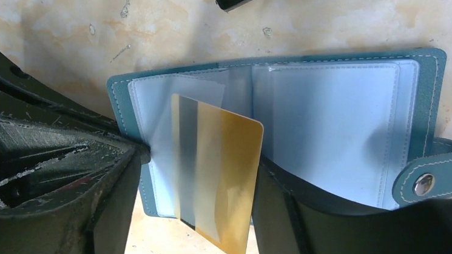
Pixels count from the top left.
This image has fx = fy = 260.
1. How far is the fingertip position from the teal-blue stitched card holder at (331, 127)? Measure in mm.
73 mm
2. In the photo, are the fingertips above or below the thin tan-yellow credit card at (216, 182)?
above
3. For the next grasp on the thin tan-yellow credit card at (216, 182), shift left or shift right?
right
